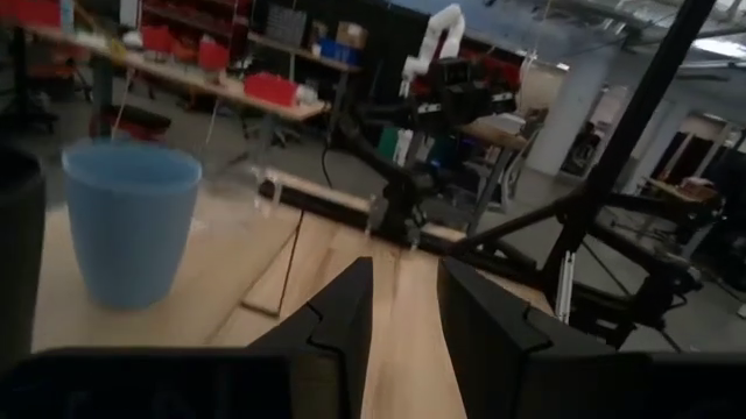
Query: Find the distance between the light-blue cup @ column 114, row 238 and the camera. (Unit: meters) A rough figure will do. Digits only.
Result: 0.24
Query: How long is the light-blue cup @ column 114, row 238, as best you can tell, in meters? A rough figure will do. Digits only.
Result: 0.12
